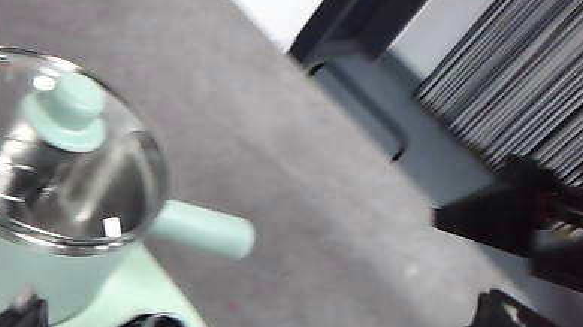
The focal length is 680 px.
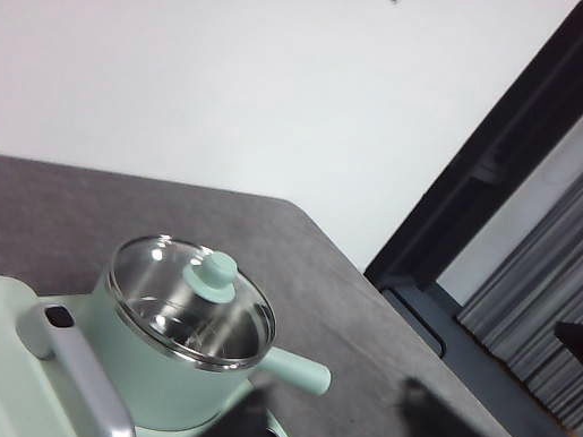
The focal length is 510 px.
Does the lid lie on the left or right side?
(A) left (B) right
(A)
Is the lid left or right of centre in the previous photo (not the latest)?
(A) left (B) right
(A)
